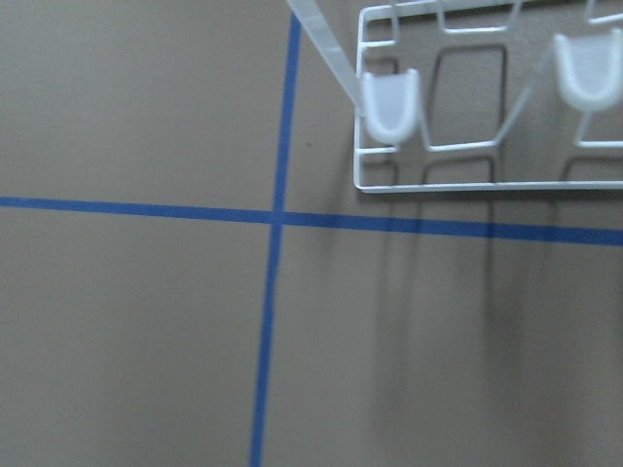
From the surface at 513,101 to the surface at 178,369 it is 31.4 cm.
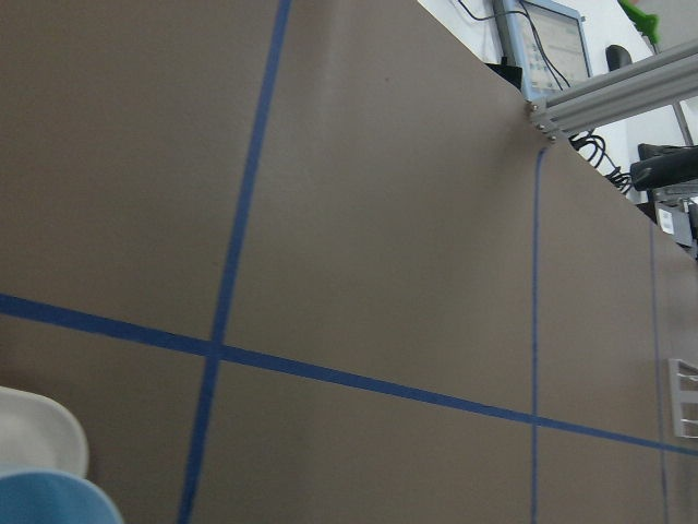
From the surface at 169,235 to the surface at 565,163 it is 59.4 cm.
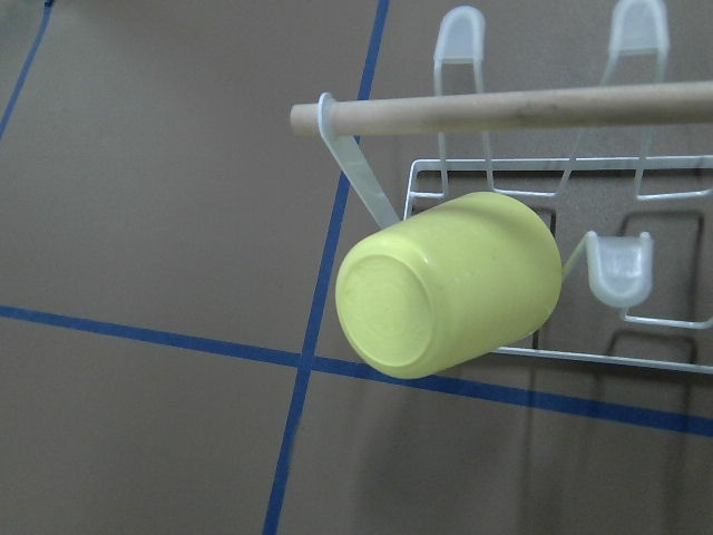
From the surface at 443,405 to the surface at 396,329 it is 15.4 cm.
